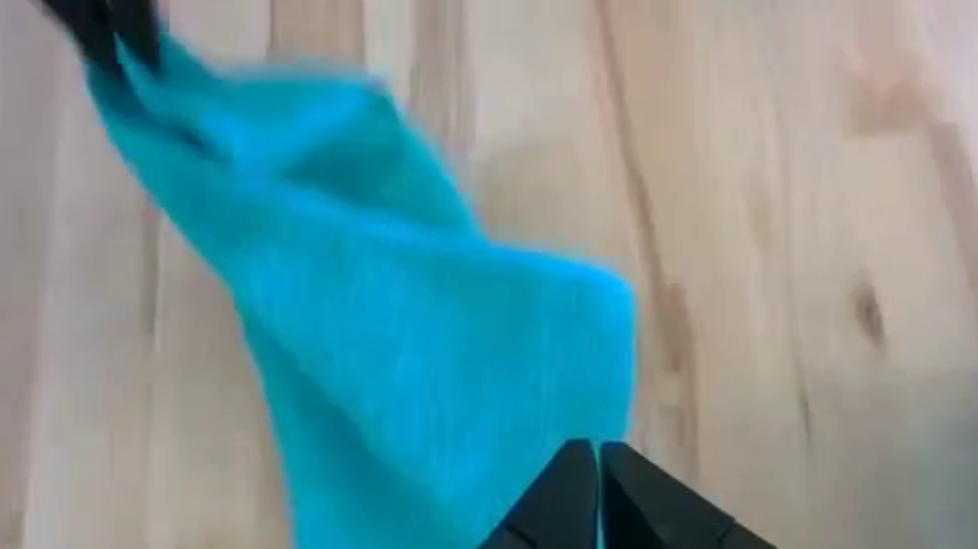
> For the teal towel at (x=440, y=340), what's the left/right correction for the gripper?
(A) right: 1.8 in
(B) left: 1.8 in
(B) left: 1.8 in
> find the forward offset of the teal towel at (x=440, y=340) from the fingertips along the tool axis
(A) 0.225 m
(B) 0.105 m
(B) 0.105 m
